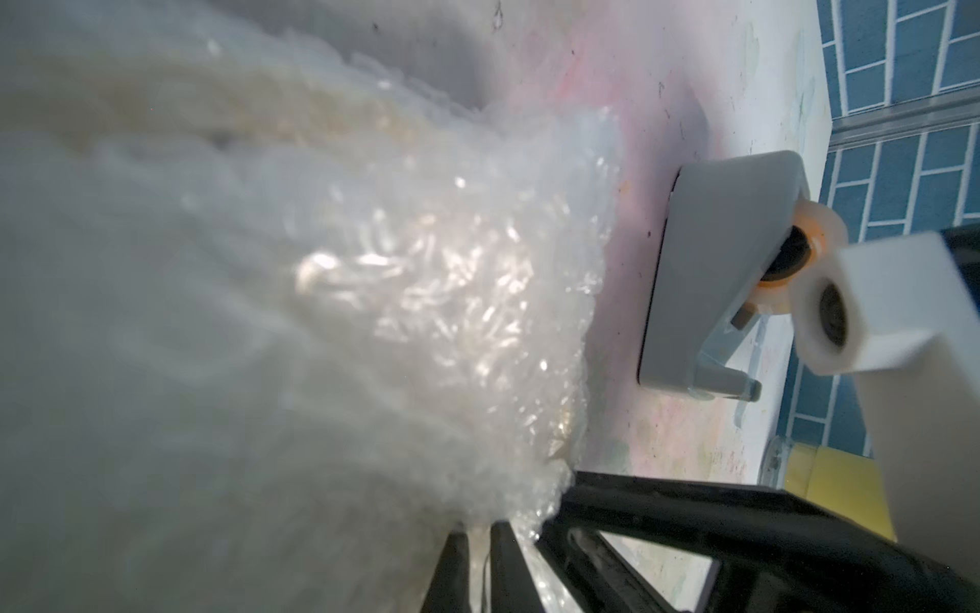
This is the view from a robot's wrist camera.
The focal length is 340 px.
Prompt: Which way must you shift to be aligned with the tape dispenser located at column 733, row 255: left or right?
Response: right

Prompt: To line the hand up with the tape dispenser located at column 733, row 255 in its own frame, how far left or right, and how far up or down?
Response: Right 11.6 centimetres / up 4.1 centimetres.

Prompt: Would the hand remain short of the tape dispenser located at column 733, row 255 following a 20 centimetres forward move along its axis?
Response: No.

